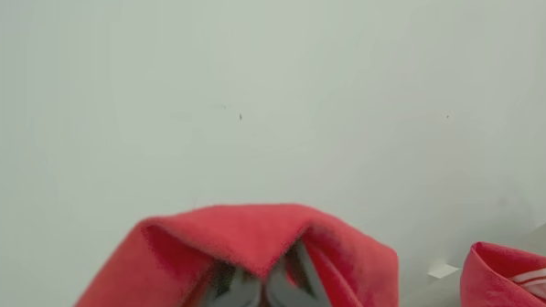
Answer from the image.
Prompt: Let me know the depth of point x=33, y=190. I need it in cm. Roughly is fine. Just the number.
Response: 50

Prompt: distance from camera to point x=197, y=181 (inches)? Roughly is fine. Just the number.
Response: 25

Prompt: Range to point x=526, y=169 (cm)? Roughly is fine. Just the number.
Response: 134

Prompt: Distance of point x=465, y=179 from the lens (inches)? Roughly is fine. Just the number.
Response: 44

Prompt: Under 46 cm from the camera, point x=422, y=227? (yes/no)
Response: no

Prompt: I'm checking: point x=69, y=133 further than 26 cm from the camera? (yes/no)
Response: yes

